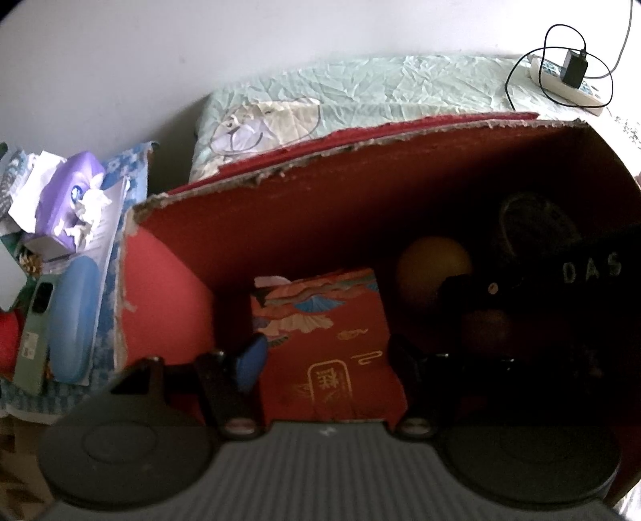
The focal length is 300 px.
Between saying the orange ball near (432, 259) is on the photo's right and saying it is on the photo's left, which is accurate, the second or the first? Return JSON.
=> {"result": "the first"}
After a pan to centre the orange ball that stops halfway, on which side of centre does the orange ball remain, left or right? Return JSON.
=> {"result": "right"}
